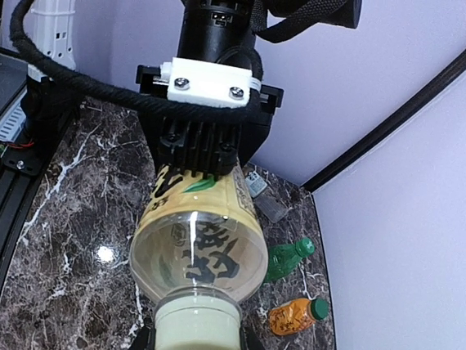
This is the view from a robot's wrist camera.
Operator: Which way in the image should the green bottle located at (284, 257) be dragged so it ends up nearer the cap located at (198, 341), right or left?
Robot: left
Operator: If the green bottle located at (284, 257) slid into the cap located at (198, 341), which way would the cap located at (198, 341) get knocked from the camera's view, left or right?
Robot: left
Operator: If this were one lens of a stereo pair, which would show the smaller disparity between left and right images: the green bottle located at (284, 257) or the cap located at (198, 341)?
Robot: the green bottle
